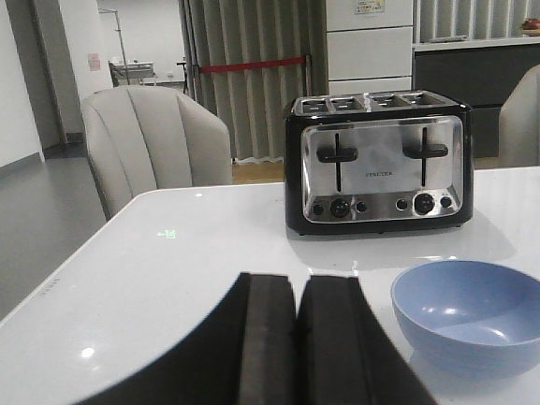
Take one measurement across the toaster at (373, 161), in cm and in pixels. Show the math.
Actual size ~ 25.0 cm
Opposite edges: (284, 166), (471, 157)
Size in pixels = sqrt((471 - 284)**2 + (166 - 157)**2) = 187 px
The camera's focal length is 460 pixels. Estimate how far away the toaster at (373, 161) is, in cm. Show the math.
Distance = focal length * actual size / size in pixels = 460 * 25.0 / 187 = 61.5 cm
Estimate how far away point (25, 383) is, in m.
0.399
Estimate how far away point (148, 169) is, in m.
1.592
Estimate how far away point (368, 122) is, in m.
0.599
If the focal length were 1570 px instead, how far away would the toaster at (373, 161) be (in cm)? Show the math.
Distance = focal length * actual size / size in pixels = 1570 * 25.0 / 187 = 209.9 cm
